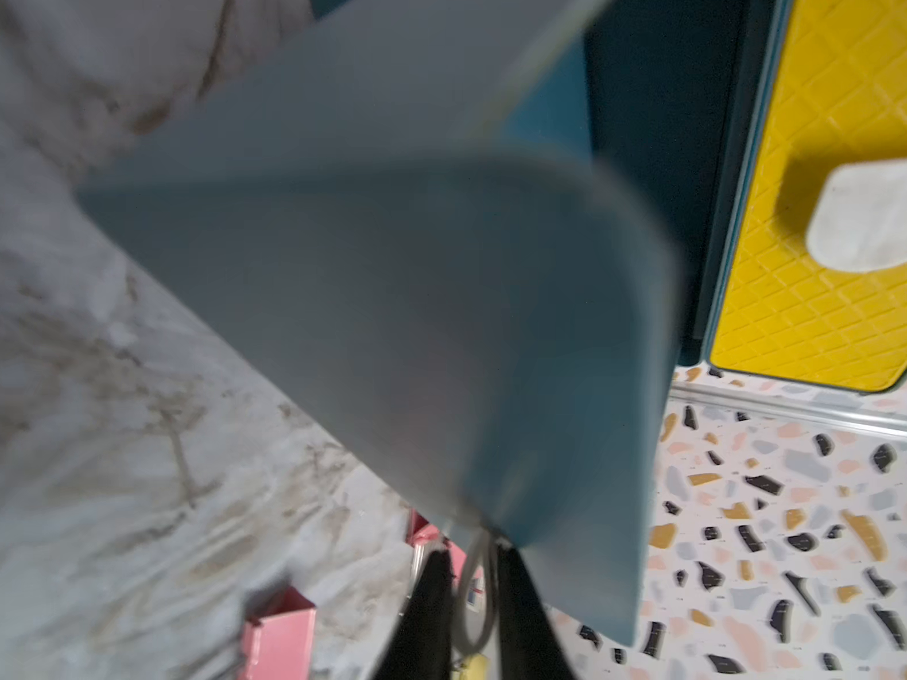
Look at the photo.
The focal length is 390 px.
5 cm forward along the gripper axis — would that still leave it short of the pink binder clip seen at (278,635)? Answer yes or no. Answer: no
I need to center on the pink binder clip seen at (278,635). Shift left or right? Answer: left
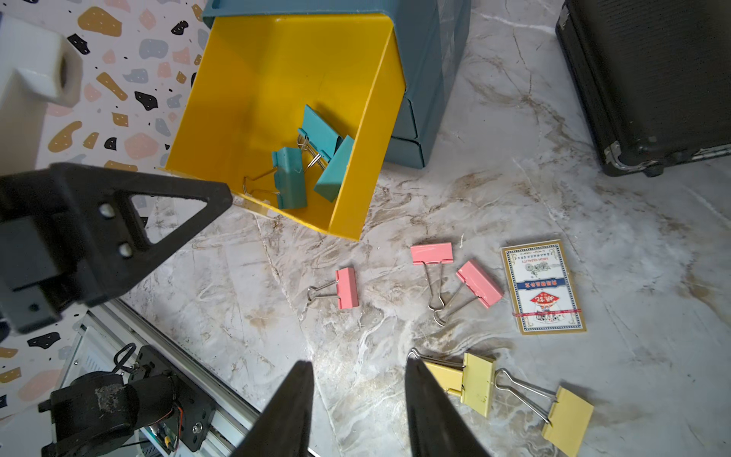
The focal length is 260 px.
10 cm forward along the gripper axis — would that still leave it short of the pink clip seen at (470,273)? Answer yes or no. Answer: yes
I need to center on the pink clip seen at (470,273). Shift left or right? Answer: right
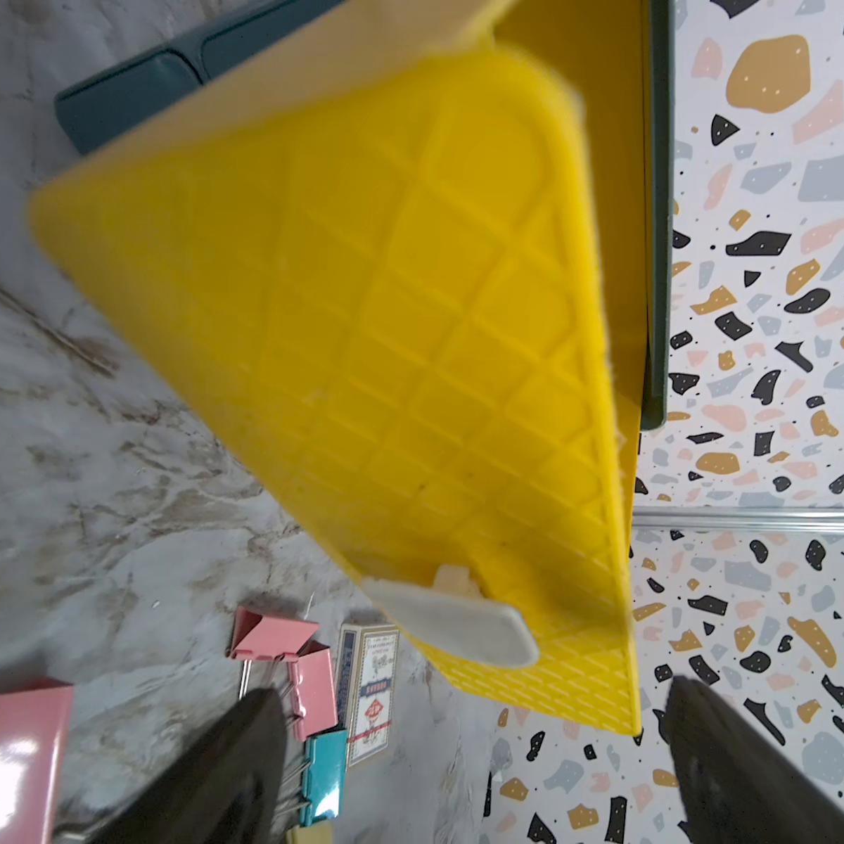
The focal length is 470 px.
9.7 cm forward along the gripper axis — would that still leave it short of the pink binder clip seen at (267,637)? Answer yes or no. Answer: yes
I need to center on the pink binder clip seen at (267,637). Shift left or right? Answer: left
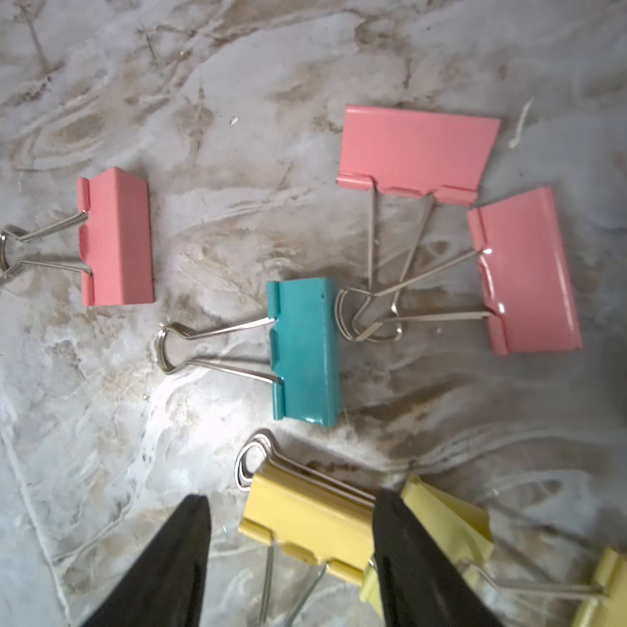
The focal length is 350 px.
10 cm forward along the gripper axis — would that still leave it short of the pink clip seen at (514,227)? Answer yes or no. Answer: no
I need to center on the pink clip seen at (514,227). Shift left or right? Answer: right
